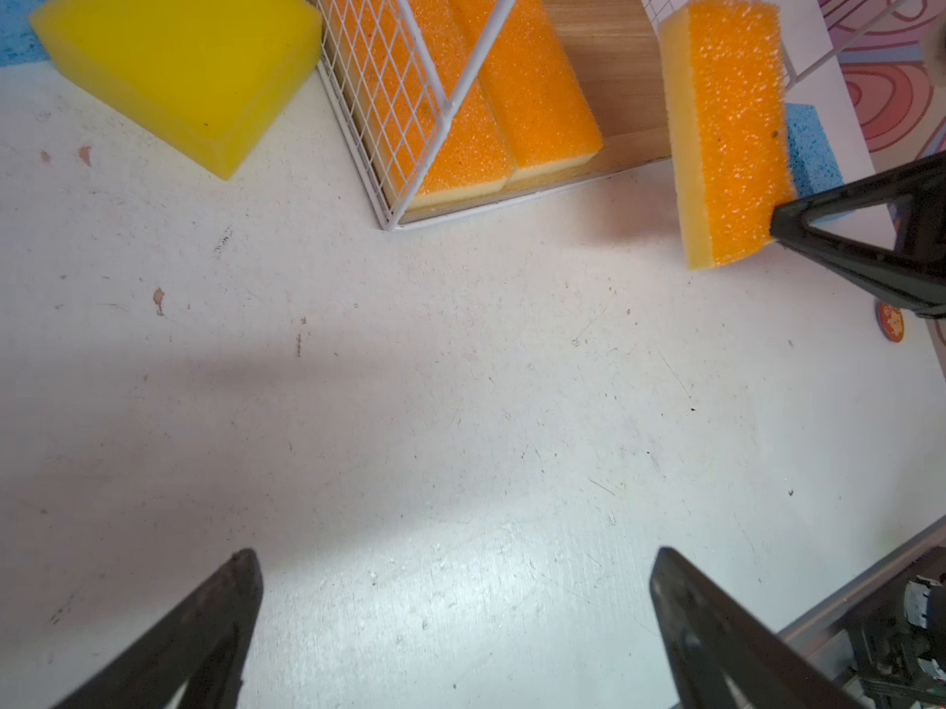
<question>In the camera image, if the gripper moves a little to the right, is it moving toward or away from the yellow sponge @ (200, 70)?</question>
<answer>Away from</answer>
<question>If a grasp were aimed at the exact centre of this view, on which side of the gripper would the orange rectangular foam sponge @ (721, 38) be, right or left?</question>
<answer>Right</answer>
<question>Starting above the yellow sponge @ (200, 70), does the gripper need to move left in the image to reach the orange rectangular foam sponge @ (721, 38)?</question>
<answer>No</answer>
